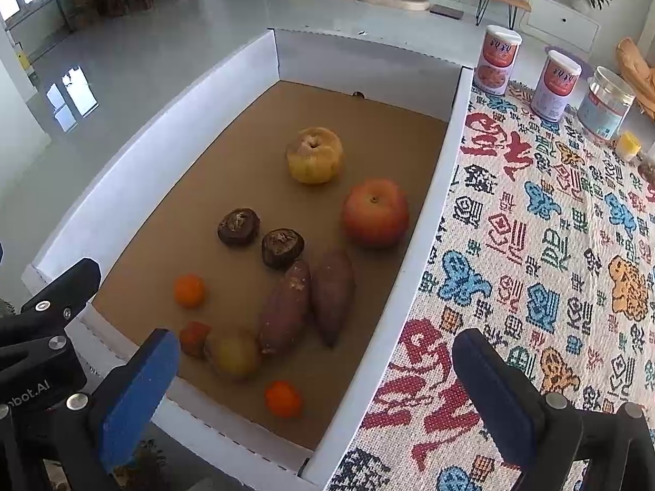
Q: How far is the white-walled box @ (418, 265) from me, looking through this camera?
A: 20.6 cm
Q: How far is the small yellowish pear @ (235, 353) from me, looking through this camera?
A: 23.4 cm
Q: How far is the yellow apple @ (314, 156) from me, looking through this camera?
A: 33.0 cm
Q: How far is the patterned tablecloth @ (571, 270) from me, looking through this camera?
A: 29.2 cm
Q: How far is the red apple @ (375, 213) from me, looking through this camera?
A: 28.8 cm
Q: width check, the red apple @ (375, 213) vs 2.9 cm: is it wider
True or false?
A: True
